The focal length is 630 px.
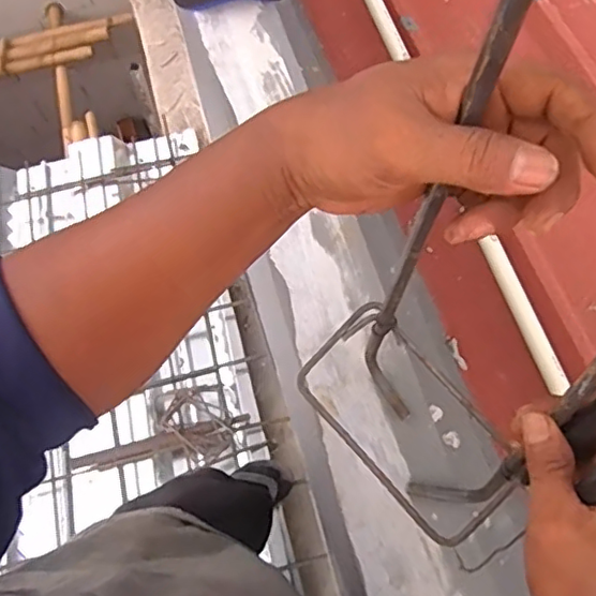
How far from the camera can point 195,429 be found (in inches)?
58.35

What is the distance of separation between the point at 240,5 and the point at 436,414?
52.6 cm

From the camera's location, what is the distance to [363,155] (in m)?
0.232

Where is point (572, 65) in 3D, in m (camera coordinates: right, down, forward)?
(0.499, -0.422, 1.107)

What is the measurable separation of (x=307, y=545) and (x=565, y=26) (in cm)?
119.9

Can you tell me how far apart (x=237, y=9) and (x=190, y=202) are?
1.619 ft

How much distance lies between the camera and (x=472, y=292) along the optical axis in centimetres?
90.6

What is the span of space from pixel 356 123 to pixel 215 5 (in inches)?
20.46

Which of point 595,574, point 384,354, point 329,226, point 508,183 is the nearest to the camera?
point 508,183

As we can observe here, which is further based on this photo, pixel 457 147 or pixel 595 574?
pixel 595 574

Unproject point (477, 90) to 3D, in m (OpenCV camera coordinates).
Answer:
(0.064, -0.074, 0.219)

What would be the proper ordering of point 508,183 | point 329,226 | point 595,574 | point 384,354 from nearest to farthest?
point 508,183
point 595,574
point 384,354
point 329,226

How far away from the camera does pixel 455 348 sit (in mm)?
879

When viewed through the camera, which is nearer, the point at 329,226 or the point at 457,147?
the point at 457,147

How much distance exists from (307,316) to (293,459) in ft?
3.452

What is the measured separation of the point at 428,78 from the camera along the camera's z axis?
227 mm

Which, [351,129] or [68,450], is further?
[68,450]

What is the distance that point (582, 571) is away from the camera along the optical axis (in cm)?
29.3

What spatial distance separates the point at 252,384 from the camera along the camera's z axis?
1542 mm

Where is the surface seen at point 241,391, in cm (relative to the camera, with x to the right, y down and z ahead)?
(-13.7, 22.7, 154.5)

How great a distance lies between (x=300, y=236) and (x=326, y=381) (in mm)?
136

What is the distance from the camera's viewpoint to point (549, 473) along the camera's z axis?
313 mm

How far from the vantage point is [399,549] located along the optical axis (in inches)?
18.63
